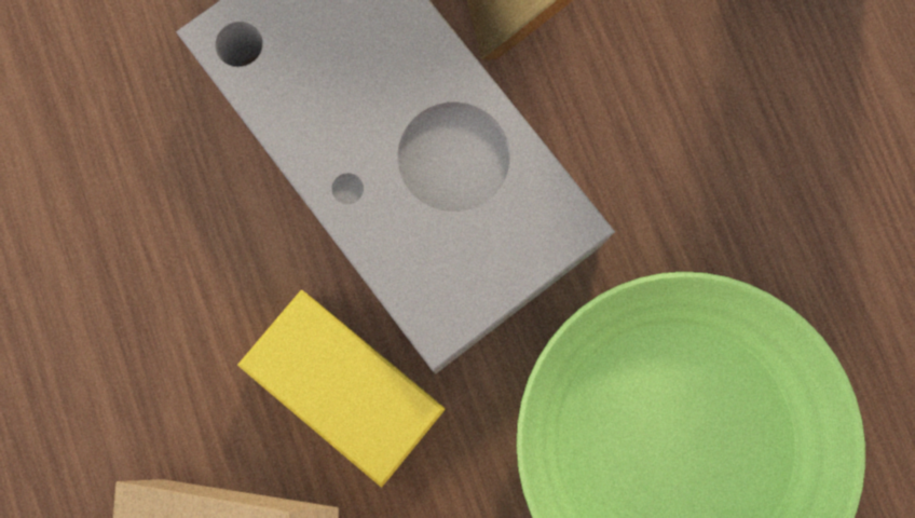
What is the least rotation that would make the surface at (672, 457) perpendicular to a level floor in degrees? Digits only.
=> 90
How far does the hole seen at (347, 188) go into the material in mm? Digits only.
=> 3
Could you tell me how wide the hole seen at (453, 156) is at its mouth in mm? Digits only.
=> 31
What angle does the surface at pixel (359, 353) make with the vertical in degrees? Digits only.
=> 90
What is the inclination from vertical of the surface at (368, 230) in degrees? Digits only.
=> 90
